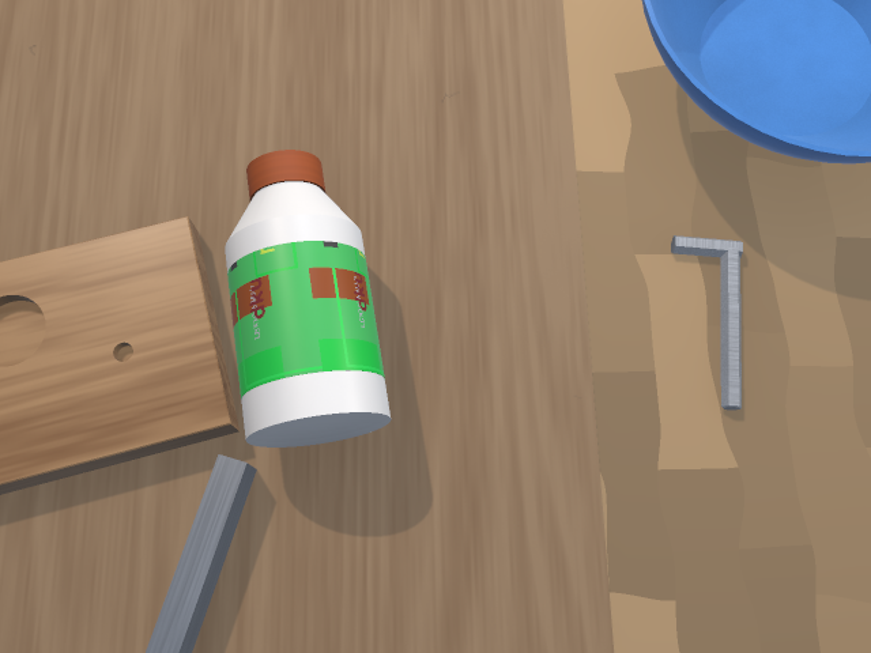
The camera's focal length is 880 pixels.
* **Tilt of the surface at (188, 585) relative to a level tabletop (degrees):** 0
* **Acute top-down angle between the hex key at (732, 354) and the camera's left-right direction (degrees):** 85
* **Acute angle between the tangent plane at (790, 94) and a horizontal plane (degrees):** 0
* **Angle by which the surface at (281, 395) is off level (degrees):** 19
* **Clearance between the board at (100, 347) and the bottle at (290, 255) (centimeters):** 1
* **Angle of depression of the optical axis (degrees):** 73
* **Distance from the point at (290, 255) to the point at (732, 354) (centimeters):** 18
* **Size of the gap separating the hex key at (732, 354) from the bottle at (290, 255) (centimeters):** 13
